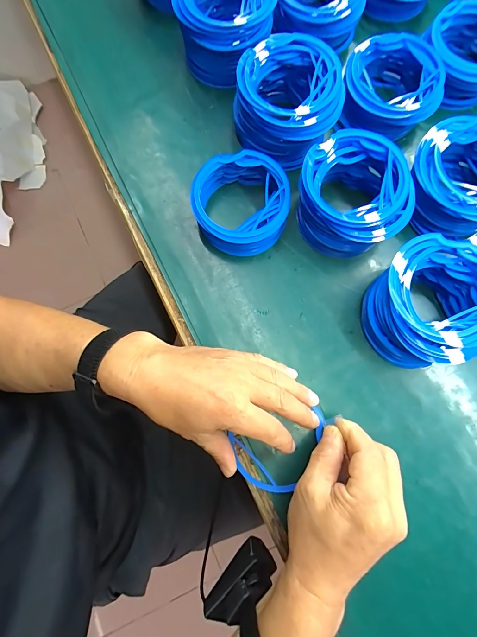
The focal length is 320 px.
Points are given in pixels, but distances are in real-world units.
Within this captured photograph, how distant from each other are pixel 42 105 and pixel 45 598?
5.186 ft

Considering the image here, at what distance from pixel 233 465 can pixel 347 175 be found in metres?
0.316

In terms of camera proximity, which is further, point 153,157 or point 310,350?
point 153,157

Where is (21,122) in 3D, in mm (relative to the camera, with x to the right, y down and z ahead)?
(-750, -678, 1091)

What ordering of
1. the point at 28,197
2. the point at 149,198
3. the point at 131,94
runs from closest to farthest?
the point at 149,198 < the point at 131,94 < the point at 28,197

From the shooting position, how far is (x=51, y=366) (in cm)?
28.3

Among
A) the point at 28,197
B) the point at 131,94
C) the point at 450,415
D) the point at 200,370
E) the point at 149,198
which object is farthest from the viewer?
the point at 28,197

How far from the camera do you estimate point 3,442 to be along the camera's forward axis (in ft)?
0.867

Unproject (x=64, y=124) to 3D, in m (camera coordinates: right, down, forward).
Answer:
(-0.704, -0.783, 1.278)

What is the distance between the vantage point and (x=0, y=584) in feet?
0.687

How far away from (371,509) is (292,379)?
0.387 feet

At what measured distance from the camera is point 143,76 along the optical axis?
0.396 metres

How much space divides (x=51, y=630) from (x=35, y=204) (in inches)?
53.35

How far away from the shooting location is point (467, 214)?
11.95 inches

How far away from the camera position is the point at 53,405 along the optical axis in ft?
1.079

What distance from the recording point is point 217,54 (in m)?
0.353

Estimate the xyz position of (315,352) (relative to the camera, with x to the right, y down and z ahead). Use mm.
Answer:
(78, 35, 320)

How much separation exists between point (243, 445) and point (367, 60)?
427 mm

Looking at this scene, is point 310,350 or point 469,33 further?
point 469,33

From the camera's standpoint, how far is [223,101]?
1.217ft

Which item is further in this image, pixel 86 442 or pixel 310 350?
pixel 86 442

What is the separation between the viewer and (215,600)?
0.279m

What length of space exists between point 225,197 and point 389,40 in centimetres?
23.9
